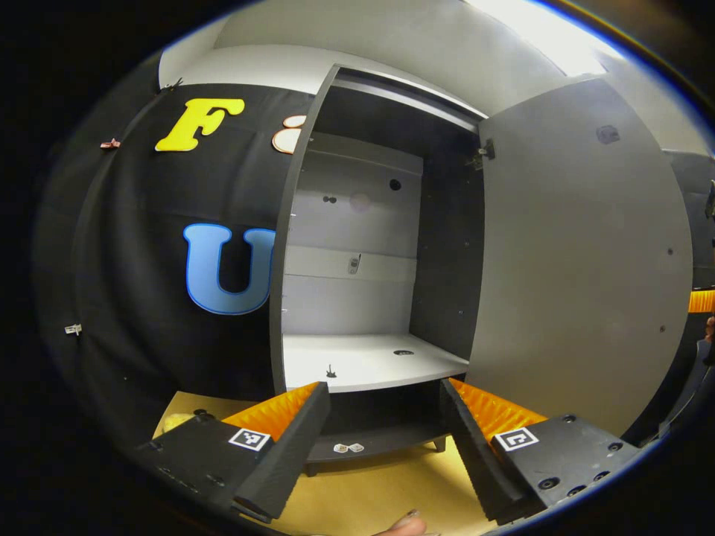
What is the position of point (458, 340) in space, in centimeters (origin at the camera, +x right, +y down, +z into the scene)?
(20.9, 17.5, 44.7)

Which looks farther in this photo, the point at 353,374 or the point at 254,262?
the point at 254,262

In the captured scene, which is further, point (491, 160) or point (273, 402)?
point (491, 160)

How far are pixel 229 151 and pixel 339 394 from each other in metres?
0.95

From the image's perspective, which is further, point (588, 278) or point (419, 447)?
point (419, 447)

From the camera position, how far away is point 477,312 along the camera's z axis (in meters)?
0.41

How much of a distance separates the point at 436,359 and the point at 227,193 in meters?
0.79

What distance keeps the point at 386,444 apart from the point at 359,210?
2.112ft

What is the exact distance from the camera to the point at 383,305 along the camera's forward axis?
2.076 ft

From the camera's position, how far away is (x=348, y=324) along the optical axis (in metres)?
0.61

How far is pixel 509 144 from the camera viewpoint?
0.33 meters

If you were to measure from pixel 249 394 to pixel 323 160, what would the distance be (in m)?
0.88

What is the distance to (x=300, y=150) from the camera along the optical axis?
27.5cm

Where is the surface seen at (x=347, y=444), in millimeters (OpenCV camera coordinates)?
(-35, 417, 370)

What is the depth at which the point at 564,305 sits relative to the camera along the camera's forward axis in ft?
0.77

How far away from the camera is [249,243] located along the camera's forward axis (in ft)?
2.25

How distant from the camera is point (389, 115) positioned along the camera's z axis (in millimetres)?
430
